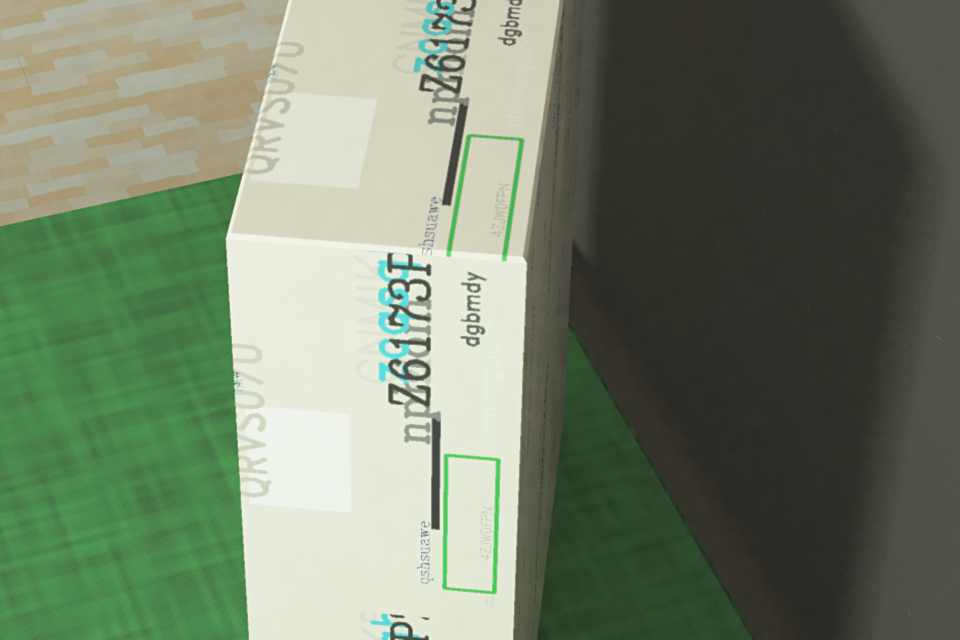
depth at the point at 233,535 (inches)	30
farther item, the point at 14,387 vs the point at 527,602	point at 14,387
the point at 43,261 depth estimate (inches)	33
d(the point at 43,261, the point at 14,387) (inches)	2
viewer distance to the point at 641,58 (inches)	30
